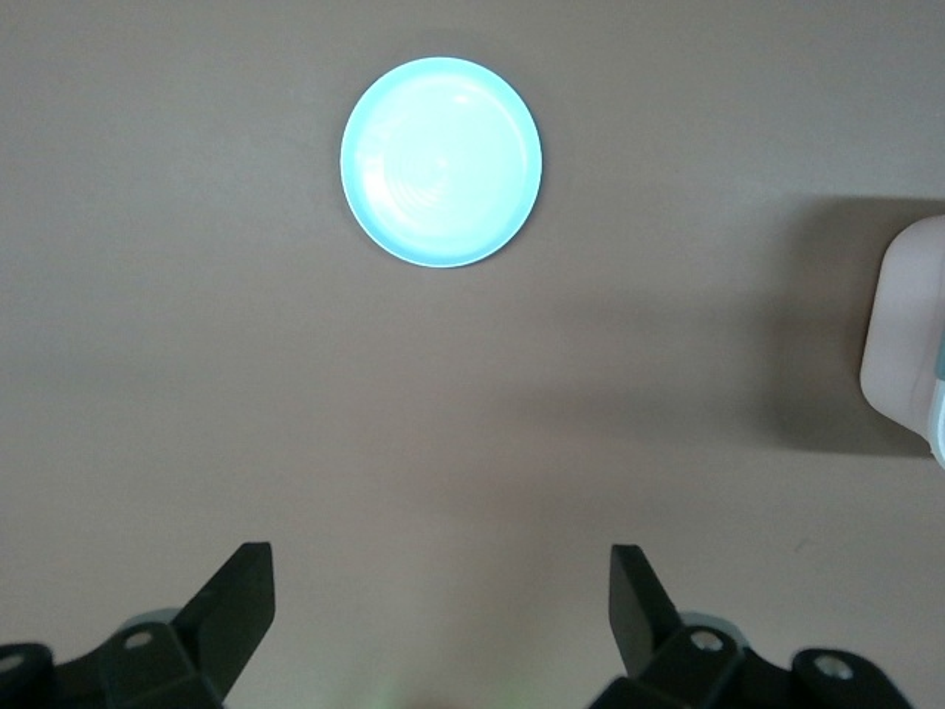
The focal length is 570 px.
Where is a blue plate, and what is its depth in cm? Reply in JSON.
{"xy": [440, 146], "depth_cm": 53.6}
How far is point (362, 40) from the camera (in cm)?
52.0
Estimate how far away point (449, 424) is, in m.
0.598
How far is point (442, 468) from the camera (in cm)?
60.9
